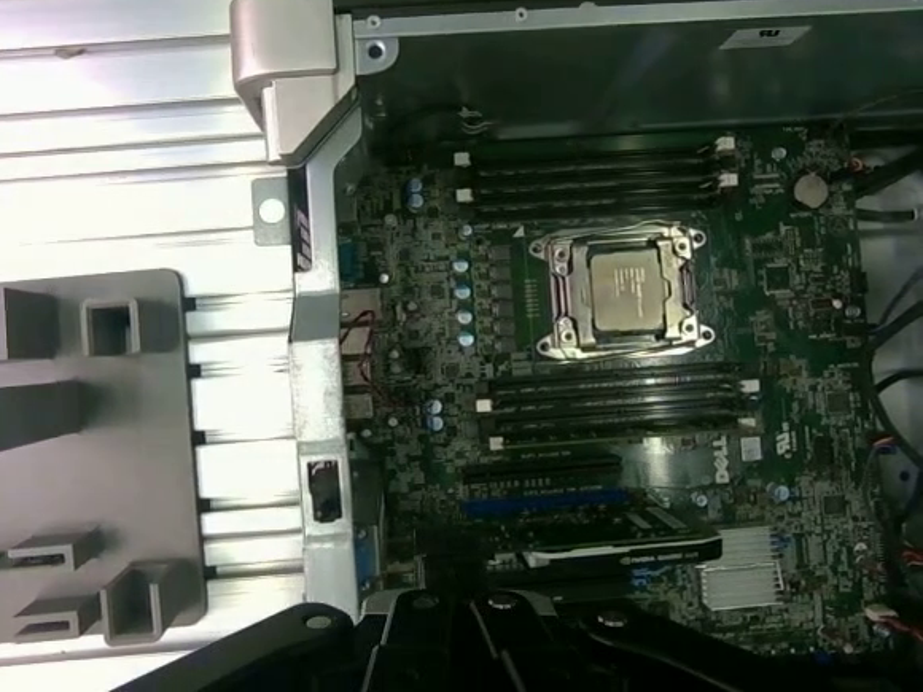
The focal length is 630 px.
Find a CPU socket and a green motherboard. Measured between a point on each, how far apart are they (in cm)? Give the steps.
CPU socket: at (624, 287), depth ≈ 35.2 cm
Green motherboard: at (451, 301), depth ≈ 35.7 cm
Difference across the image ≈ 9.7 cm
Depth difference = 35.7 - 35.2 = 0.5 cm
Total distance = sqrt(difference across the image^2 + depth difference^2) = sqrt(9.7^2 + 0.5^2) = 9.7 cm
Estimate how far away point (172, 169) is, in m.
0.38
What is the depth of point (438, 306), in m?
0.36
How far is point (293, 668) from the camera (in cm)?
9.9
